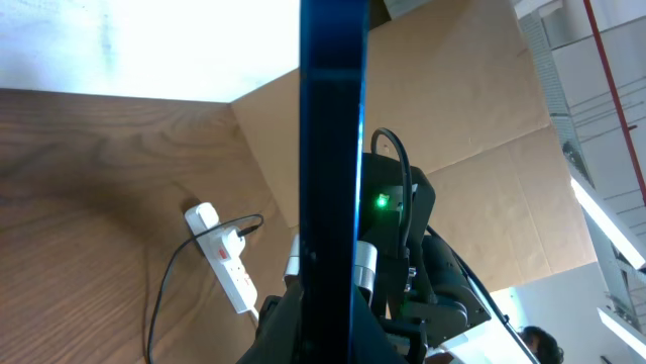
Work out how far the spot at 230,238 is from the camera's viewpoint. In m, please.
0.556 meters.
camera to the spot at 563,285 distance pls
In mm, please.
3294 millimeters.
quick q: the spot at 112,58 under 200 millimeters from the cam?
No.
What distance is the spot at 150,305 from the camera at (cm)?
41.8 centimeters.
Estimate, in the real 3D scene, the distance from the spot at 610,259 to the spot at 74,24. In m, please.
4.093 meters.
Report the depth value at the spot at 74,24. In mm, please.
312 millimeters.
